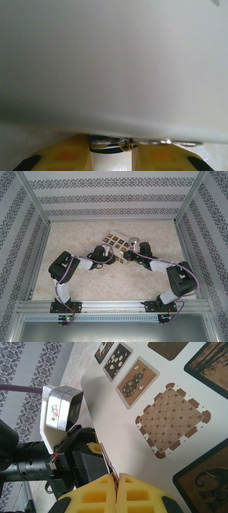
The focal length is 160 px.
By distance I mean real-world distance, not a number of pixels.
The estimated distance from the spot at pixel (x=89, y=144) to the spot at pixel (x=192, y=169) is 4.6 cm.
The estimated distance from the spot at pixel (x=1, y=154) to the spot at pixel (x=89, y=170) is 4.9 cm.
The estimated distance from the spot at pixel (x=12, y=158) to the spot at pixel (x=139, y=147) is 6.6 cm.
